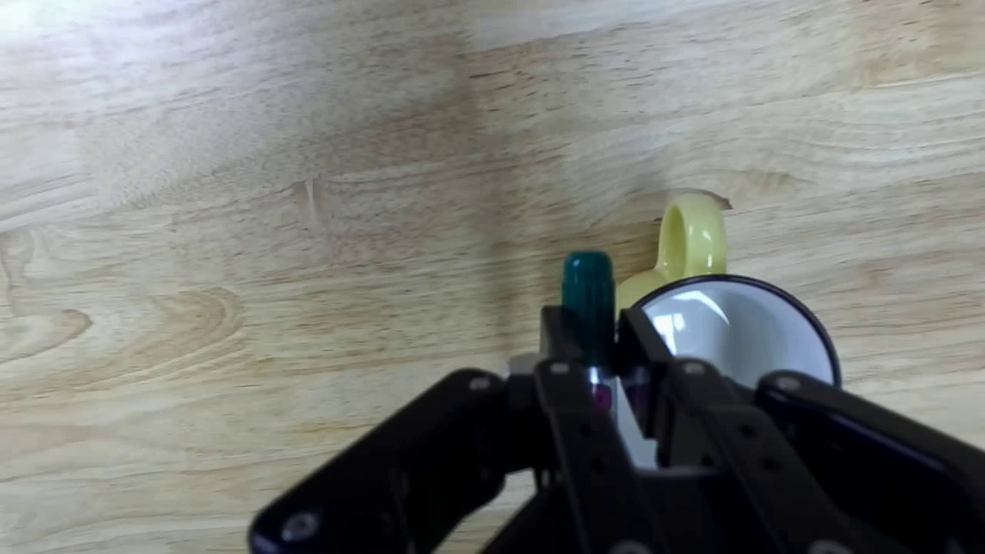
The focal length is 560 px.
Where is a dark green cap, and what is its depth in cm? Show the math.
Pixel: (586, 287)
Edge pixels: (588, 251), (588, 365)
Size in the image = 365 - 251 = 114 px
Actual size ≈ 3.5 cm
Depth = focal length × actual size / size in the image = 560 × 3.5 / 114 = 17.2 cm
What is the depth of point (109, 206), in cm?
32.7
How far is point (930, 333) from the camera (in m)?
0.296
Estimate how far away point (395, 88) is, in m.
0.304
